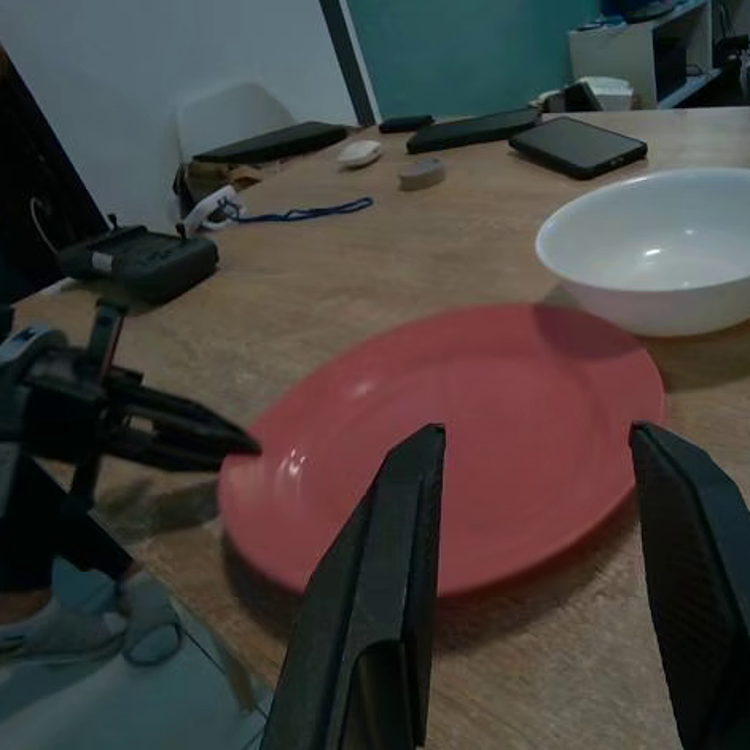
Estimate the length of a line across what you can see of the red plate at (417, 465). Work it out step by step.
Actual span ≈ 20.4 cm
Opposite edges: (231, 536), (659, 375)
Span in the image = √((659 − 231)² + (536 − 375)²) = 457 px
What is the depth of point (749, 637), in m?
0.064
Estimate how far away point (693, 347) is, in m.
0.329
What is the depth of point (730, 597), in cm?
6.9
